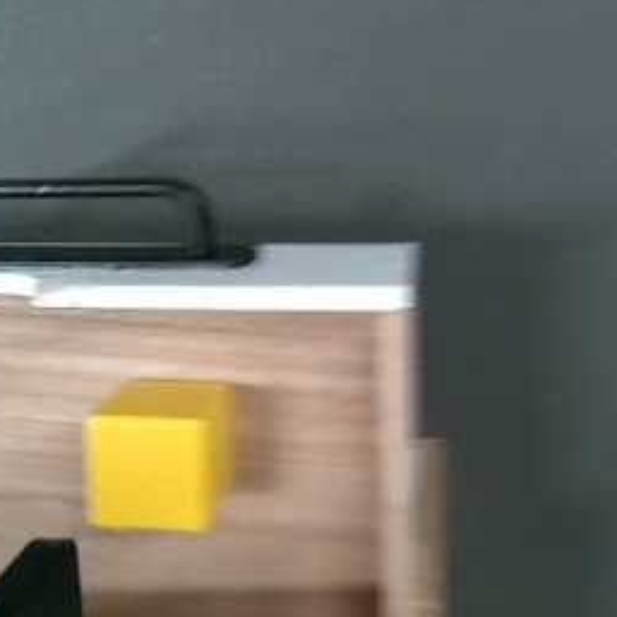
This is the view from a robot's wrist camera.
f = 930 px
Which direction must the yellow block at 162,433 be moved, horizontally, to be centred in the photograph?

right

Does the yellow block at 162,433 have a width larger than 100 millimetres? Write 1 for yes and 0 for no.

0

